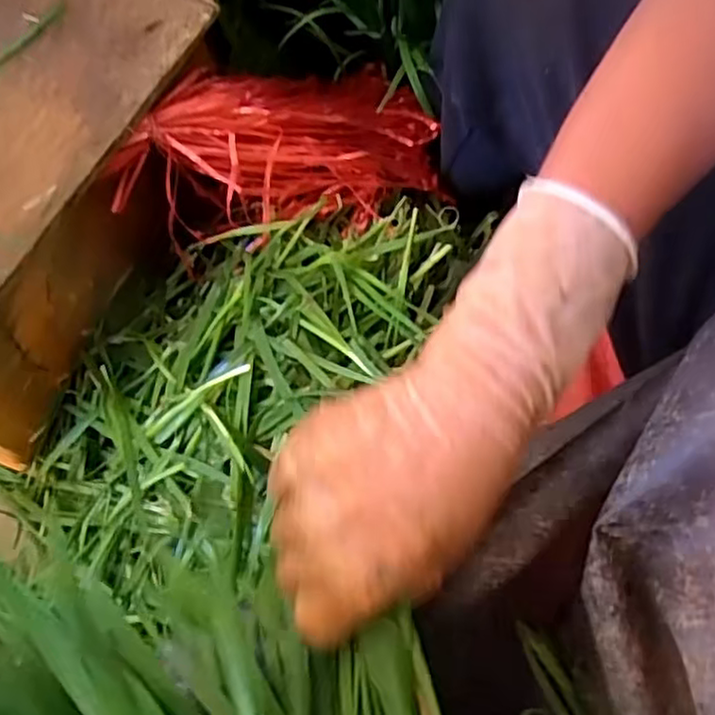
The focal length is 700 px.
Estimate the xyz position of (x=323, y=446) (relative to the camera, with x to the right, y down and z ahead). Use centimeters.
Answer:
(-1.3, 3.5, 27.2)

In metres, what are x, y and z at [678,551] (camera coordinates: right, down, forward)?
(0.123, 0.074, 0.266)

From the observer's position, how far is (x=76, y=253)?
671 millimetres

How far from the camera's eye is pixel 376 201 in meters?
0.660

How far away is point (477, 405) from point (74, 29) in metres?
0.549

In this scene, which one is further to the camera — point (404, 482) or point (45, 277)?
point (45, 277)

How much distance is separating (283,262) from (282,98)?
18.0 cm

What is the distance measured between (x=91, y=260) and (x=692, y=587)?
0.621m

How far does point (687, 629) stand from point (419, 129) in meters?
0.568

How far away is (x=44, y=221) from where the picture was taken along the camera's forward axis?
571 millimetres

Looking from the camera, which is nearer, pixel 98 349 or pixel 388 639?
pixel 388 639

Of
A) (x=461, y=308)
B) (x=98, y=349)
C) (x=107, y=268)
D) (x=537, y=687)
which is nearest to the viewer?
(x=461, y=308)

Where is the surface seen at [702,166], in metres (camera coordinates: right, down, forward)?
(0.159, -0.088, 0.322)

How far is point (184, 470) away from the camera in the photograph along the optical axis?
0.563 meters

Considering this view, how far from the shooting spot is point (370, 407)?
0.913 ft

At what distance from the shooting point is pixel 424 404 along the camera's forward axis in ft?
0.905

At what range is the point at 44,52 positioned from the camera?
0.616 metres

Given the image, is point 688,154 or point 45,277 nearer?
point 688,154

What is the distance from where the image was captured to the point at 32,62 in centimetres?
61.7

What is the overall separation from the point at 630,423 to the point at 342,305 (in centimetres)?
29.6

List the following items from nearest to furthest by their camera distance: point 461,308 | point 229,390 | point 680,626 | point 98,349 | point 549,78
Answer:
point 680,626 < point 461,308 < point 549,78 < point 229,390 < point 98,349

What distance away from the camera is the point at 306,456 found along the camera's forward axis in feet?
0.897

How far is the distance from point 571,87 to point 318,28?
15.60 inches
